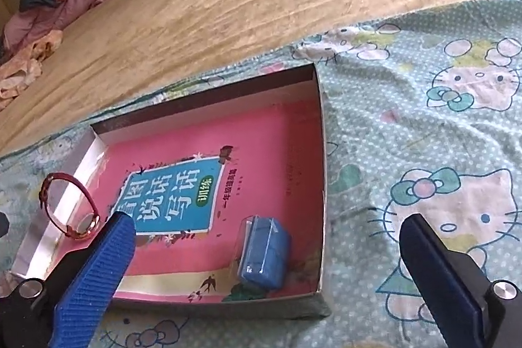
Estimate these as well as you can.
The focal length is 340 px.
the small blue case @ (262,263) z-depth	19 cm
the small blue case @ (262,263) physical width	3 cm
